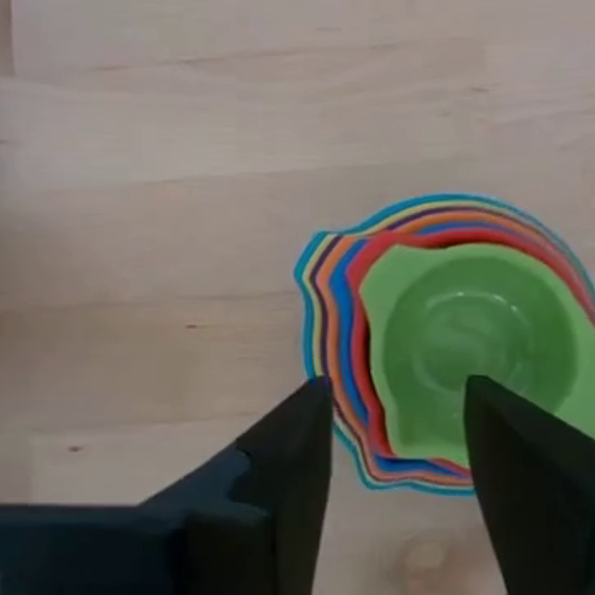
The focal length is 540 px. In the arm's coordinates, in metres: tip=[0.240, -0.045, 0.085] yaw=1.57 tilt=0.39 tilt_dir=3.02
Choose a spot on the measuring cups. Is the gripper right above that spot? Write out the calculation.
Measuring cups: pixel (476, 357)
Going straight down, the gripper lands at: (385, 385)
Gap right in the image ≈ 0.023 m
Gap up in the image ≈ 0.006 m
Image right, in the arm's axes = (cos(yaw), sin(yaw)) = (cos(1.57), sin(1.57)) = (0.001, 1.000)
Image up, in the arm's axes = (-sin(yaw), cos(yaw)) = (-1.000, 0.001)
Move = gap right × image right + gap up × image up = 0.023 × (0.001, 1.000) + 0.006 × (-1.000, 0.001) = (-0.006, 0.023) m
Goal = tip + move = (0.240, -0.045) + (-0.006, 0.023) = (0.234, -0.022) m
Length of the move = √((-0.006)² + 0.023²) = 0.024 m
Lined up (within 0.02 m)? 0.024 ≥ 0.02, so no
